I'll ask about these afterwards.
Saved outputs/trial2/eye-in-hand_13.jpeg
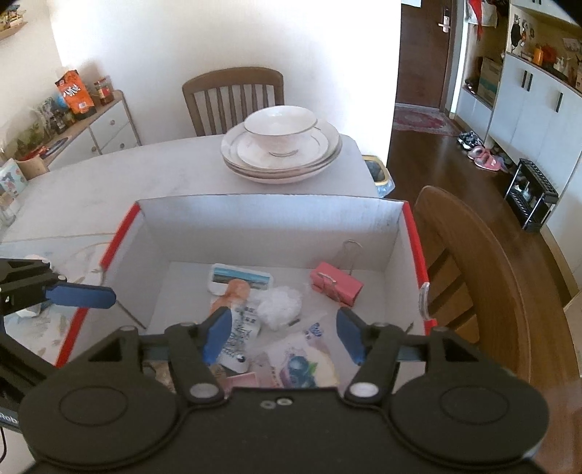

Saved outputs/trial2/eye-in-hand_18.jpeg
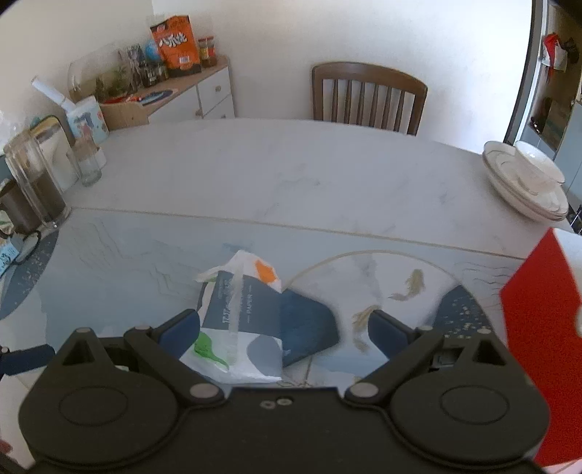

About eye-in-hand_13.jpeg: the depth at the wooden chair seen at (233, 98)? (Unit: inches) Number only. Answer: 41.2
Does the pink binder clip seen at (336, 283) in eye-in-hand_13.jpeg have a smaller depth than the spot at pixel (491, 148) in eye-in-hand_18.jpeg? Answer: Yes
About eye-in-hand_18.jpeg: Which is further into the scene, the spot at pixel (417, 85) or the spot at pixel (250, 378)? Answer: spot at pixel (417, 85)
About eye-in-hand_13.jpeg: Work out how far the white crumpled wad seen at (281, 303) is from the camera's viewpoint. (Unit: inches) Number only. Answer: 10.4
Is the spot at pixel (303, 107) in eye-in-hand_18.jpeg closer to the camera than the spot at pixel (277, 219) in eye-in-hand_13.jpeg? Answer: No
